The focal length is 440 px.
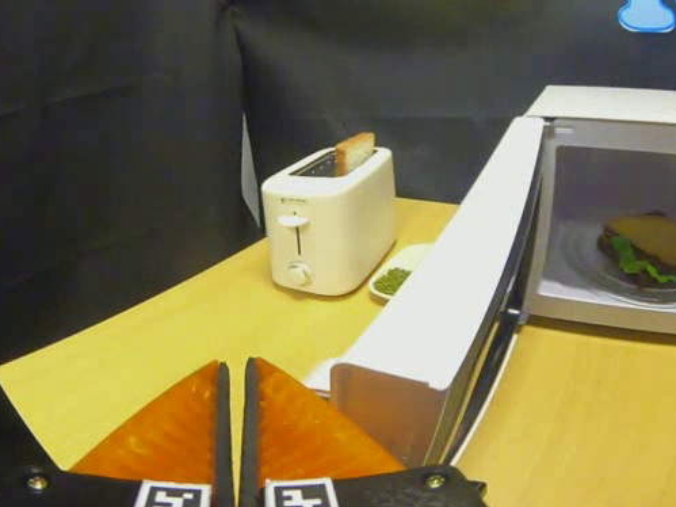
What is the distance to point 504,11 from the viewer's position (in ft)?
2.139

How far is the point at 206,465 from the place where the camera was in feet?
0.290

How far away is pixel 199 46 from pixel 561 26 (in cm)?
77.6

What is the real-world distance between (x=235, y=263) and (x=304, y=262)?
19.0 centimetres

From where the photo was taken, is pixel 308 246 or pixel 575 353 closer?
pixel 575 353

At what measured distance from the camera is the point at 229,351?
0.484 metres

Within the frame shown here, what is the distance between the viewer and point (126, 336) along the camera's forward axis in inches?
19.95

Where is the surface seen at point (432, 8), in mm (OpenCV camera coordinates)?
(208, -515, 715)

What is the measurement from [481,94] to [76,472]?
856 millimetres

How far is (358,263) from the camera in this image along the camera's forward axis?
0.573 metres

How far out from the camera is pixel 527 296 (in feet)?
1.432

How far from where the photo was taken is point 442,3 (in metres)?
0.700

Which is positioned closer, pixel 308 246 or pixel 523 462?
pixel 523 462

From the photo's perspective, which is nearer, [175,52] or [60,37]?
[60,37]

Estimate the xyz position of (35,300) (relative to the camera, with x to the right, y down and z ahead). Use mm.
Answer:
(-593, 131, 742)

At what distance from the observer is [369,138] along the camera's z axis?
61.6 cm

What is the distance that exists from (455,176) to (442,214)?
0.127 metres
